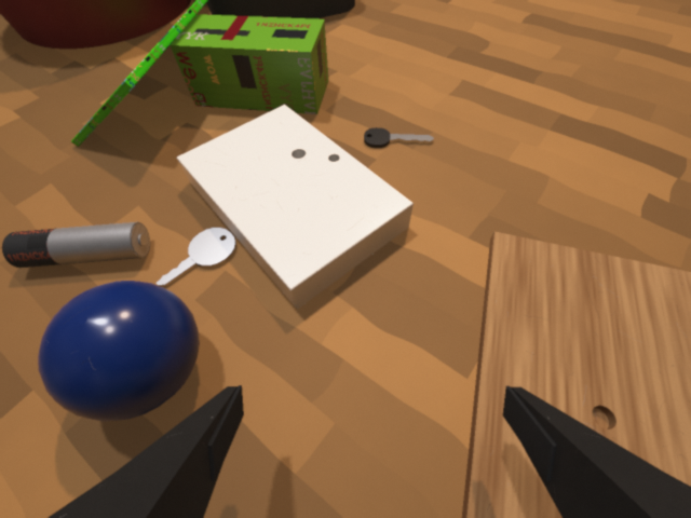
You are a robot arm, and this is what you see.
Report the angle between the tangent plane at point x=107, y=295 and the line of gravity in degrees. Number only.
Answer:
65
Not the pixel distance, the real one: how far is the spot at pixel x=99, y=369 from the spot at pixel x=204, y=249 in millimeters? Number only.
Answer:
96
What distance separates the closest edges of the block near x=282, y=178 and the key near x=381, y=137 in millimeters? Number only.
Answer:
32
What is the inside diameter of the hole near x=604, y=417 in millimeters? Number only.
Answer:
9
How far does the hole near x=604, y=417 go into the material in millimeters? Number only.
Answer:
5
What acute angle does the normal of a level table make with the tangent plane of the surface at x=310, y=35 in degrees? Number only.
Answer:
89
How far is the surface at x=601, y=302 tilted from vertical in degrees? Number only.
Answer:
90
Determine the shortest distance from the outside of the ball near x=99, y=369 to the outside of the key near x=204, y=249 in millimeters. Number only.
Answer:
24
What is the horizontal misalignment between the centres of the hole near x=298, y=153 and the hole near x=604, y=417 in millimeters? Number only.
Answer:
206
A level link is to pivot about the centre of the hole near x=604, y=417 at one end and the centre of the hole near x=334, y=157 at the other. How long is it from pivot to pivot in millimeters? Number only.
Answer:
188
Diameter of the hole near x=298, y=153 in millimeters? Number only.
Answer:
9
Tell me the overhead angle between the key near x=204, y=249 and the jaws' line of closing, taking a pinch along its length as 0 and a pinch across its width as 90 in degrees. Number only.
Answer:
66
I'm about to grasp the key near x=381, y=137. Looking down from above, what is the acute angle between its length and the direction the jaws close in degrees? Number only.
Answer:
5
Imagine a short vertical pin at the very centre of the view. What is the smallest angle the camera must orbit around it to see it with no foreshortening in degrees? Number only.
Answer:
56
